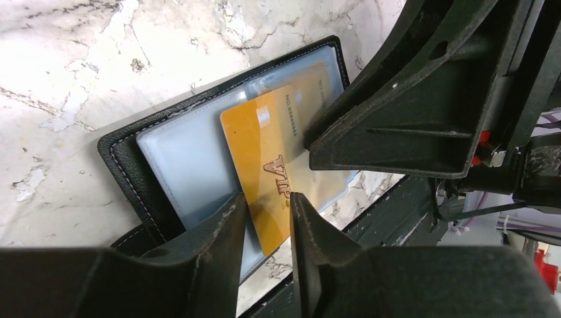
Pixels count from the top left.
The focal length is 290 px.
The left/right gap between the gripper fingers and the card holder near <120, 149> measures 58 mm left.
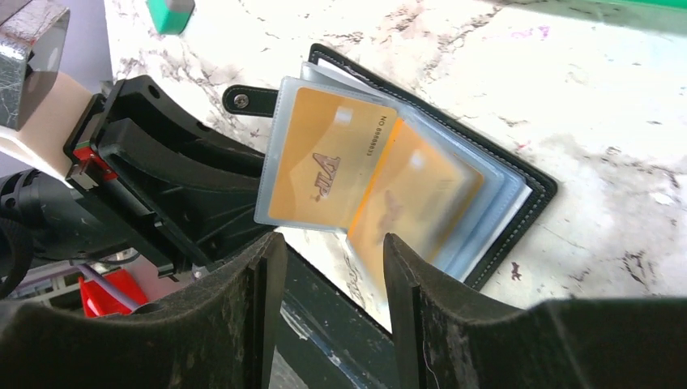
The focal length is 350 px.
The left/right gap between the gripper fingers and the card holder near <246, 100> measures 56 mm left.
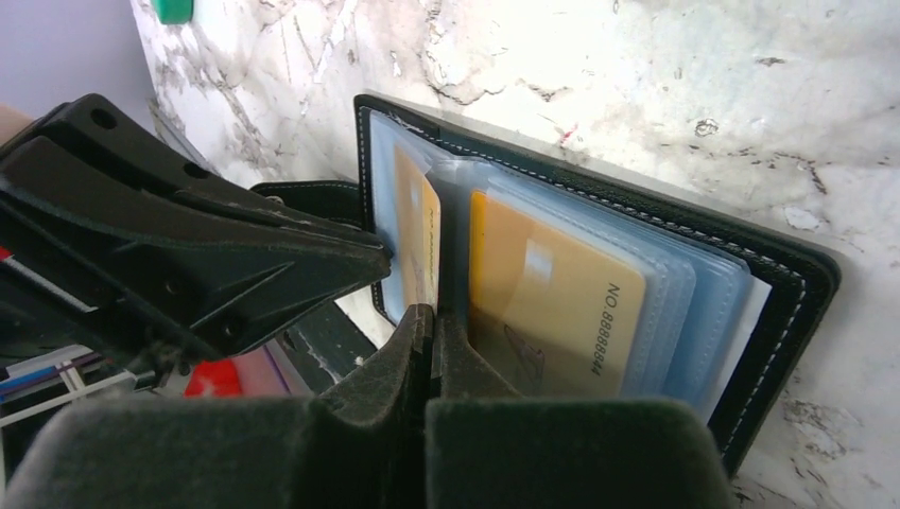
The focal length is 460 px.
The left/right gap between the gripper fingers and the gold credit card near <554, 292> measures 30 mm right.
